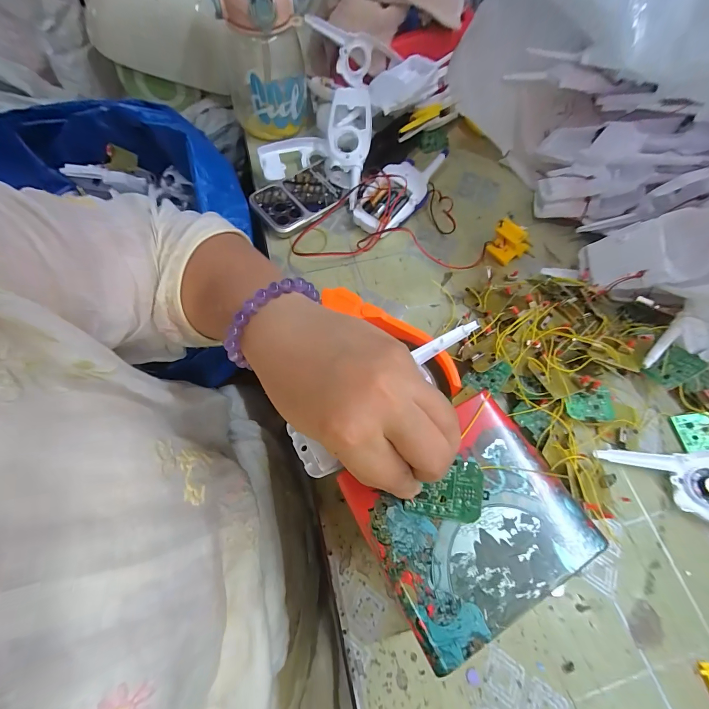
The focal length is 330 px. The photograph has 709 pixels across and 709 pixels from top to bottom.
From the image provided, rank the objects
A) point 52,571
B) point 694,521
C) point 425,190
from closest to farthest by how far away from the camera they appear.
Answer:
point 52,571 → point 694,521 → point 425,190

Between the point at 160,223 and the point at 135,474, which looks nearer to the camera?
the point at 135,474

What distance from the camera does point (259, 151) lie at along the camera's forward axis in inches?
17.97

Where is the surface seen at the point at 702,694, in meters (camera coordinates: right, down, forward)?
(0.234, 0.229, 0.222)

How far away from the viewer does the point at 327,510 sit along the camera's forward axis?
27.3cm

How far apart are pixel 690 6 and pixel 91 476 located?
0.457 metres

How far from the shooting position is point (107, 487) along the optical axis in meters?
0.182

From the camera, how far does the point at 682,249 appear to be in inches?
11.82

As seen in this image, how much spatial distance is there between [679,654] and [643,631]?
2.4 cm

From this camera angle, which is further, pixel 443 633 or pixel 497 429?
pixel 497 429

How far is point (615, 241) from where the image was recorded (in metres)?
0.329

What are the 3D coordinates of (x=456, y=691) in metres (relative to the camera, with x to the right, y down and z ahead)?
(0.069, 0.227, 0.222)

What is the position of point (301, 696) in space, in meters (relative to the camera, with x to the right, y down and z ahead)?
(-0.050, 0.327, 0.316)

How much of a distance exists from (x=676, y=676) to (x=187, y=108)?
943 millimetres

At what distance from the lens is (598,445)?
29.5 cm

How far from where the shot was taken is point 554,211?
1.315 feet

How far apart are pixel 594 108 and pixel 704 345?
1.062ft

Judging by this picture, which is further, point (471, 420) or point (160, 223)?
point (160, 223)

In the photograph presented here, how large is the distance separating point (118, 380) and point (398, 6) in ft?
1.893

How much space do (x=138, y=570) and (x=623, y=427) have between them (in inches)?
15.11

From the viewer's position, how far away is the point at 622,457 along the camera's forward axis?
0.285 meters

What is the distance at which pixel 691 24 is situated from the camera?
0.209 m

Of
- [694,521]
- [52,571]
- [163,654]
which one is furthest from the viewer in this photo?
[694,521]
